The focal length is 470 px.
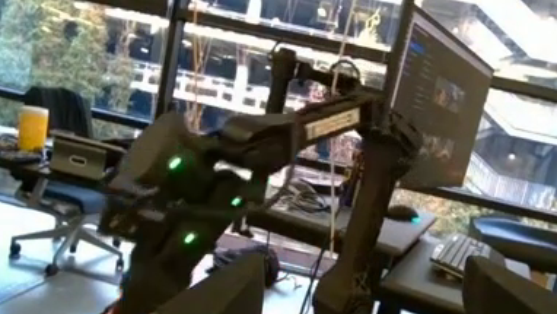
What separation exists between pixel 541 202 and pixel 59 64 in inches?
149.71

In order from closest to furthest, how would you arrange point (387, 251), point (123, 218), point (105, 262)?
point (123, 218)
point (387, 251)
point (105, 262)

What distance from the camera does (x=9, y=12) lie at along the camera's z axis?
12.659 ft

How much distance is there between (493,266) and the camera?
0.091 meters

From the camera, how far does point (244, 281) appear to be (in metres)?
0.087

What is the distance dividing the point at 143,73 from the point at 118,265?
143.6cm

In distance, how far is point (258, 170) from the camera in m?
0.518

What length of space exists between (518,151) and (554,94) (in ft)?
1.525

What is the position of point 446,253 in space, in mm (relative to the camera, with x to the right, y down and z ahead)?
(470, 268, 1263)

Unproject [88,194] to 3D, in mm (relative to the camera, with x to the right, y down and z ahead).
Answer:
(-1177, 243, 3041)

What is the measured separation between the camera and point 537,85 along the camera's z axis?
3239 millimetres

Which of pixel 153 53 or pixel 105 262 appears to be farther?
pixel 153 53

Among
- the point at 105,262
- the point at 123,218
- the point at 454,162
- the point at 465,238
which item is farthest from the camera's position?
the point at 105,262

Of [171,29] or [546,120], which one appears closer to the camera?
[546,120]

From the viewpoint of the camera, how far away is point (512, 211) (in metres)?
3.354

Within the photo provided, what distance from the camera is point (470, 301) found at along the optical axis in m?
0.094

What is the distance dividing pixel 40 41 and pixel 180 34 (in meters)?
1.105

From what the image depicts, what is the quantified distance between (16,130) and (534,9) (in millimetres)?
3342

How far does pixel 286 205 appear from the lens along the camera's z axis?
50.09 inches

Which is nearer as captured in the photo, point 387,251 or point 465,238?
point 387,251

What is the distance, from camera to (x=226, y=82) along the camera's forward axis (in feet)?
11.963

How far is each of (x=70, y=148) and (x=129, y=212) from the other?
1811mm

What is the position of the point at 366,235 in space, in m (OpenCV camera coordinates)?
(0.131, 0.117, 0.686)
